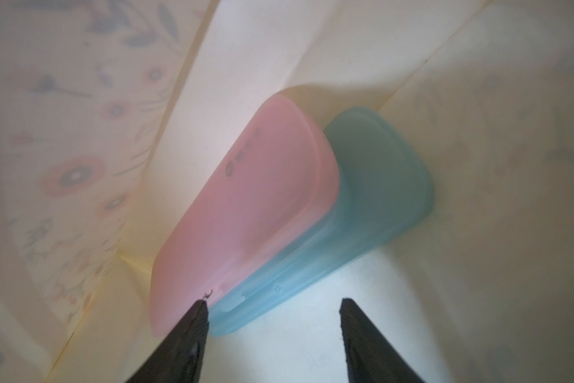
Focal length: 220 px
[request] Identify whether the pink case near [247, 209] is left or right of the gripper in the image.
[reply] left
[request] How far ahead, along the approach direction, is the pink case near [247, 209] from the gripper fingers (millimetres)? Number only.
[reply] 41
